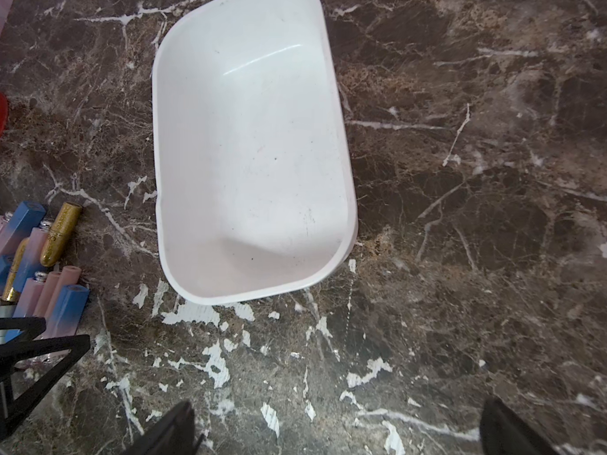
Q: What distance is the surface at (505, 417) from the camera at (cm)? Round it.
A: Depth: 8 centimeters.
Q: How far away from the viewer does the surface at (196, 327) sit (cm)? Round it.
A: 31 centimeters from the camera.
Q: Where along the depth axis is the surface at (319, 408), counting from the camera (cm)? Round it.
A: The camera is 26 centimeters from the surface at (319, 408).
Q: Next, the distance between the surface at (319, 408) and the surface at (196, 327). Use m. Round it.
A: Estimated: 0.14 meters.
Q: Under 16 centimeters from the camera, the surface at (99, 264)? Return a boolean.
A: false
